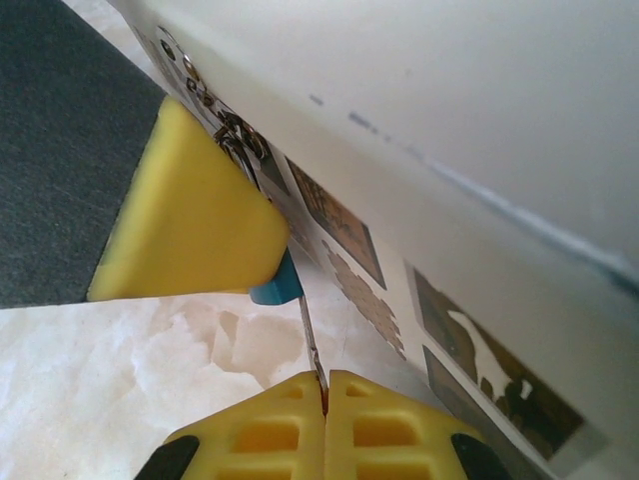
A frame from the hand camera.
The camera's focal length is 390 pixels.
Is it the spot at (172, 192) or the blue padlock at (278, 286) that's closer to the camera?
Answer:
The spot at (172, 192), by the look of it.
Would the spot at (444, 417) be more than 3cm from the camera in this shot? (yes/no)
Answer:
Yes.
